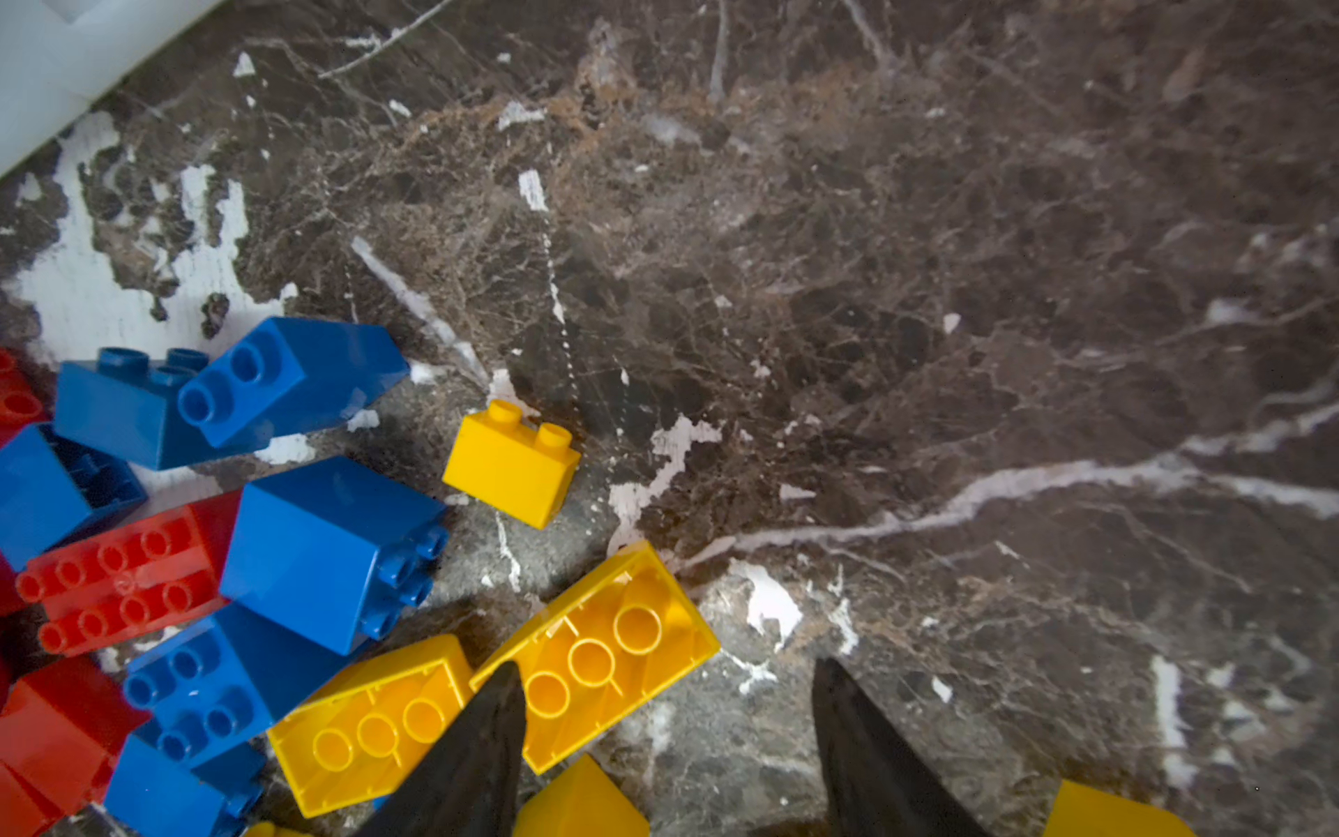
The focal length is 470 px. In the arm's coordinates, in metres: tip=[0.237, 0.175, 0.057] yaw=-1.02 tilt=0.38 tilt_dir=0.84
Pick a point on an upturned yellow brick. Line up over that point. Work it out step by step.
Upturned yellow brick: pixel (616, 653)
Spot straight below the gripper: (679, 608)
Error right in the image ≈ -0.018 m
Error up in the image ≈ -0.014 m
Image right, in the arm's axes = (cos(yaw), sin(yaw)) = (cos(-1.02), sin(-1.02)) = (0.523, -0.852)
Image up, in the arm's axes = (-sin(yaw), cos(yaw)) = (0.852, 0.523)
Move = error right × image right + error up × image up = -0.018 × (0.523, -0.852) + (-0.014) × (0.852, 0.523) = (-0.021, 0.008) m
New position = tip + move = (0.237, 0.175) + (-0.021, 0.008) = (0.216, 0.183) m
Length of the move = √((-0.021)² + 0.008²) = 0.022 m
Lined up already (within 0.02 m)? 0.022 ≥ 0.02, so no
